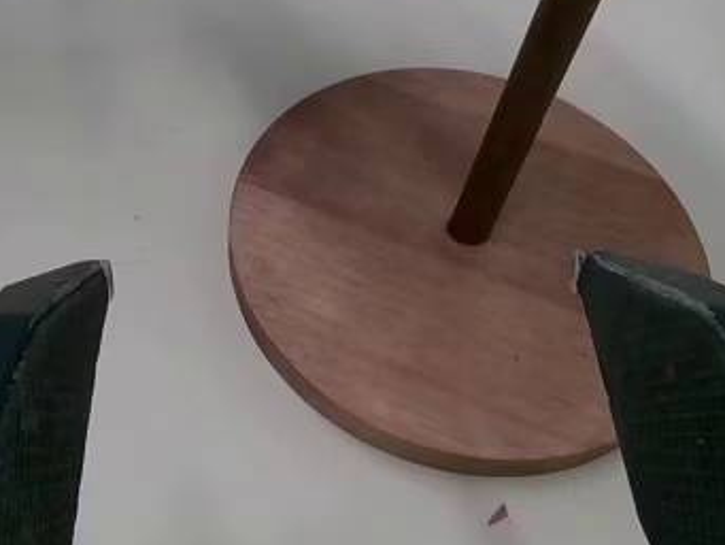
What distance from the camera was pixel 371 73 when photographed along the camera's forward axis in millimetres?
280

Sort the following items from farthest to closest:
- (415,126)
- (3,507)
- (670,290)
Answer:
(415,126) > (670,290) > (3,507)

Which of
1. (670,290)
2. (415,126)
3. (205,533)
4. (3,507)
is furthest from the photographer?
(415,126)

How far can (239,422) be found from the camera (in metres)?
0.21

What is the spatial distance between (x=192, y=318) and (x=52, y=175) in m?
0.07

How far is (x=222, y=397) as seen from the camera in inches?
8.55

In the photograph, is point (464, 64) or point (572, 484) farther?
point (464, 64)

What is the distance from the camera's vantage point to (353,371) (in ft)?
0.71

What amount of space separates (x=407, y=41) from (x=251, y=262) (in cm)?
12.4

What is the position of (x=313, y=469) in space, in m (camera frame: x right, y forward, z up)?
(-0.012, 0.211, -0.048)

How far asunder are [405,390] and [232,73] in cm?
13.2

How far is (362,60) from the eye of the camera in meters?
0.30

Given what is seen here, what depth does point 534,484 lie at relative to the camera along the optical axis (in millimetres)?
219

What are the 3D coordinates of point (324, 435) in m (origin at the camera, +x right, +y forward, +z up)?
(-0.010, 0.216, -0.041)

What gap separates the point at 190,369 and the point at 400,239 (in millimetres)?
69

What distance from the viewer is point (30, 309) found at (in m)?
0.08

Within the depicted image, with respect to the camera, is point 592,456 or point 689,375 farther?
point 592,456

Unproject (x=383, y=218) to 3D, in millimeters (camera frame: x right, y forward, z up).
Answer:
(6, 245, 16)

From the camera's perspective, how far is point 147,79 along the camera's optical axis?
27.6cm

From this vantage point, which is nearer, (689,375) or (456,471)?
(689,375)

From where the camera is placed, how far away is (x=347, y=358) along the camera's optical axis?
0.714 feet

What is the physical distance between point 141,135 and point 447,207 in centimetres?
9.9

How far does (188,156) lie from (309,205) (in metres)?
0.05
